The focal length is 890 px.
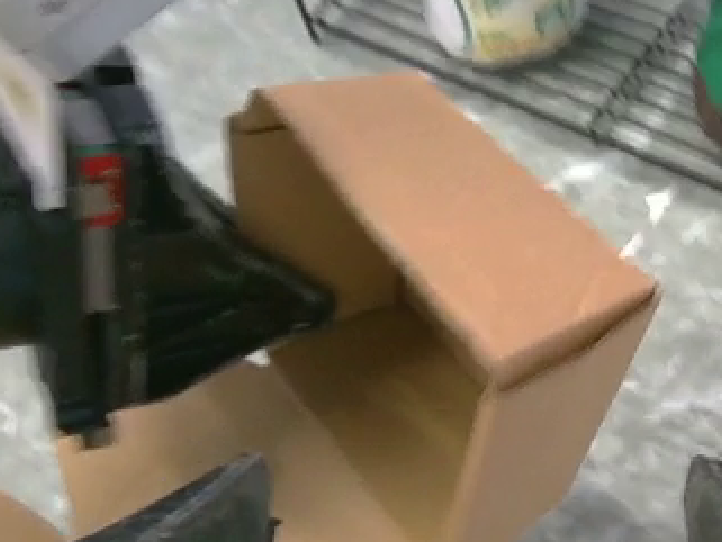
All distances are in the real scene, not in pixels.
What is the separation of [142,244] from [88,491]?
0.434 ft

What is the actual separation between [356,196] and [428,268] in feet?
0.100

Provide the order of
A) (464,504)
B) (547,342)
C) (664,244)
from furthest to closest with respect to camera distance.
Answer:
(664,244) → (464,504) → (547,342)

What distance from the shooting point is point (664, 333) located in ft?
1.419

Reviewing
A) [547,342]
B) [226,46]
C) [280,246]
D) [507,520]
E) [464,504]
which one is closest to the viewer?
[547,342]

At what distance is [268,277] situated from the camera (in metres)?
0.291

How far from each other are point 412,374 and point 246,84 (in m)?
0.346

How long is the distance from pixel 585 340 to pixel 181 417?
17.8 cm

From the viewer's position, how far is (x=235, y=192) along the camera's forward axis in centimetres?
27.4

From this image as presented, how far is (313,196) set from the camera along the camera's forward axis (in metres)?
0.285

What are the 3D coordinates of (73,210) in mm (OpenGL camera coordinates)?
(-65, 13, -219)

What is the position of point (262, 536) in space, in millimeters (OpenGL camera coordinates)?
(-16, -43, -145)

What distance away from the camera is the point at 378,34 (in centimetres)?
61.0

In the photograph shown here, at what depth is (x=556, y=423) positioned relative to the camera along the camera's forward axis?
0.229m

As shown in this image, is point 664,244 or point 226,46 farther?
point 226,46

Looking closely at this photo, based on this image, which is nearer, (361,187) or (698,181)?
(361,187)

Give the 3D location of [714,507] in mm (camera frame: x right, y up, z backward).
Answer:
(52, -34, -121)

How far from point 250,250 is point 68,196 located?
76 mm

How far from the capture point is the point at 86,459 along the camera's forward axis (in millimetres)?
345

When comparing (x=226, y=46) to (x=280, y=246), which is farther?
(x=226, y=46)

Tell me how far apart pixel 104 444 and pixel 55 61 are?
0.115 metres

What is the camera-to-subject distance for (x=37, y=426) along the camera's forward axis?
51.7 cm

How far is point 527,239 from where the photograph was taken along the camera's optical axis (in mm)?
229
